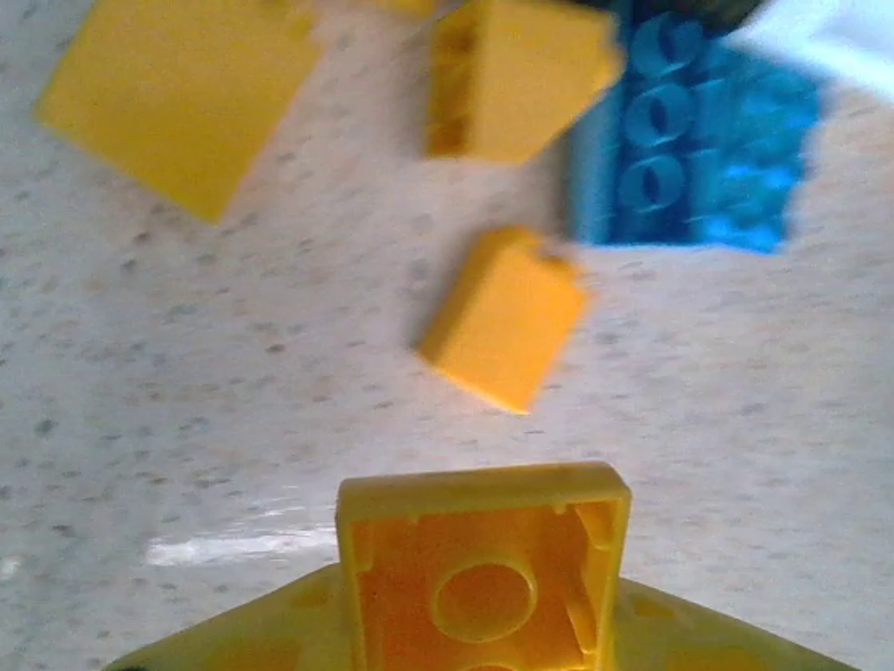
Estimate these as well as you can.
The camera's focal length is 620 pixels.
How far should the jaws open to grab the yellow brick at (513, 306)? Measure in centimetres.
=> 3.2 cm
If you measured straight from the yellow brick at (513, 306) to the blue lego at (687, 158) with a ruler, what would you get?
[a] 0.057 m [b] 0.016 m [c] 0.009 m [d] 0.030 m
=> a
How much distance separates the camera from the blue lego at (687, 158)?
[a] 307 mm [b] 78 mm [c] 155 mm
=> c
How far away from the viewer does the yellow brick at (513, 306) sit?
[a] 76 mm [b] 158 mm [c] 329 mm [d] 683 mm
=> b
